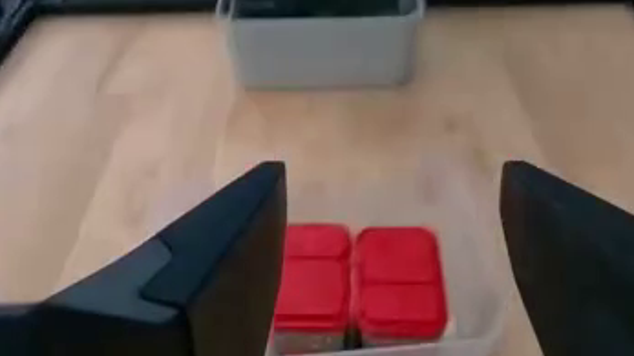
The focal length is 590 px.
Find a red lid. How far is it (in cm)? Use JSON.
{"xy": [315, 282], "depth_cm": 31.2}
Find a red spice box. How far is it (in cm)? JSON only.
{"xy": [309, 325], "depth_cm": 29.6}
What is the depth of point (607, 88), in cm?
59.0
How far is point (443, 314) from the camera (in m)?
0.30
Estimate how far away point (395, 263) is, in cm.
32.0
